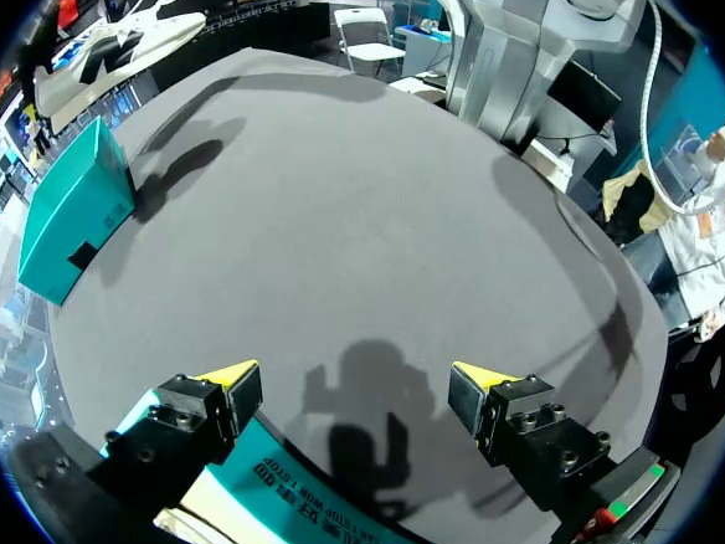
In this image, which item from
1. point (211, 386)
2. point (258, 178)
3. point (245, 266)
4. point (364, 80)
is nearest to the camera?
point (211, 386)

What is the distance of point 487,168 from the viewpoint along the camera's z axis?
402 mm

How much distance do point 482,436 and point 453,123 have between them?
0.544 metres

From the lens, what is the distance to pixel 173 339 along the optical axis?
0.879ft

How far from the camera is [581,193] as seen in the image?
4.345ft

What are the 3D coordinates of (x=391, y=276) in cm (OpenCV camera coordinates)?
(3.5, 0.5, 31.5)

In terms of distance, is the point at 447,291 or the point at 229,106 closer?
the point at 447,291

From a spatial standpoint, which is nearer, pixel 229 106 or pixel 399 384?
pixel 399 384

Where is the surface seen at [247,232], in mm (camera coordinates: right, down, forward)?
(-158, -54, 334)

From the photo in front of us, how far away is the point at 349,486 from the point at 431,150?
50.1 centimetres

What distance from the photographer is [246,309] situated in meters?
0.291

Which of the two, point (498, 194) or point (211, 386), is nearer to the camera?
point (211, 386)

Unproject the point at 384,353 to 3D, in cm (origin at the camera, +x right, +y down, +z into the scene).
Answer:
(2.3, 8.9, 27.7)

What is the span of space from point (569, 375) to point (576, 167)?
3.412ft

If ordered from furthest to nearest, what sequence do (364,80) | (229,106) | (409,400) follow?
1. (364,80)
2. (229,106)
3. (409,400)

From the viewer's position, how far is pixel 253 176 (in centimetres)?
37.8

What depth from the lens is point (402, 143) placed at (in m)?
0.416

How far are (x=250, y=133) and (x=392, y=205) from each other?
323 millimetres

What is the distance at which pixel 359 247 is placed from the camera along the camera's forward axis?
0.330 meters

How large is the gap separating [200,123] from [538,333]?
768 mm

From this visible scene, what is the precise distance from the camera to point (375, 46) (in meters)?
1.424

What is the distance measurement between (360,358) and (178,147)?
0.564m

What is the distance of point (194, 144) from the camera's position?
1.381 ft
